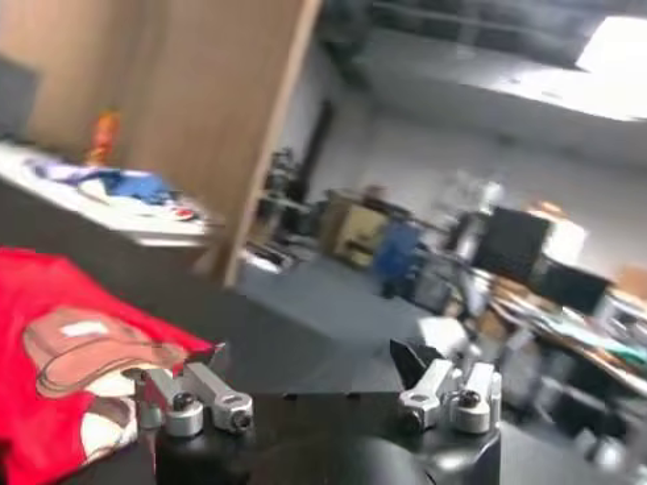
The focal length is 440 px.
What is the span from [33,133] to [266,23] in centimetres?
104.6

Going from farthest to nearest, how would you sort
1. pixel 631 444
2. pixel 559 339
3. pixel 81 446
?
pixel 559 339 → pixel 631 444 → pixel 81 446

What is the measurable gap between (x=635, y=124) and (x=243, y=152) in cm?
564.3

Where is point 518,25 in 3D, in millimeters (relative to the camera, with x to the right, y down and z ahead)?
(1899, -2119, 4412)

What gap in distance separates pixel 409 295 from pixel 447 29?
3.353 m

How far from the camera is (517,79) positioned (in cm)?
518.1

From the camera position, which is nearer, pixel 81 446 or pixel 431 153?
pixel 81 446

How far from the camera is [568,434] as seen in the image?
3.151 m

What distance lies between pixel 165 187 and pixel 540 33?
4.593m

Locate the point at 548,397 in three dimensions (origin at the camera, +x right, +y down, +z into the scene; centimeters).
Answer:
(171.4, 118.4, 342.9)

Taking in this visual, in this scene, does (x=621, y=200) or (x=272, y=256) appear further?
(x=621, y=200)

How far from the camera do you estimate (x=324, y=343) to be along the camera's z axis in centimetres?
59.9

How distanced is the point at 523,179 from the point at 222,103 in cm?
590.4

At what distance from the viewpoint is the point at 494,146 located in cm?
651.2

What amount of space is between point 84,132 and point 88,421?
1.958 m

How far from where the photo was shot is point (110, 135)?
5.177 feet

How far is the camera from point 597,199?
6.163 metres

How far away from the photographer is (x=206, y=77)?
5.041 feet

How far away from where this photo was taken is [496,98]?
561.5cm

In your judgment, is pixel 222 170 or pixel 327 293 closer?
pixel 222 170

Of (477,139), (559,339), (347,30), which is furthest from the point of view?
(477,139)

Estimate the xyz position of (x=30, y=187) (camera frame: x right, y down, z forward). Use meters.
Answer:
(-0.608, -0.114, 0.860)

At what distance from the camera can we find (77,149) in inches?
73.33
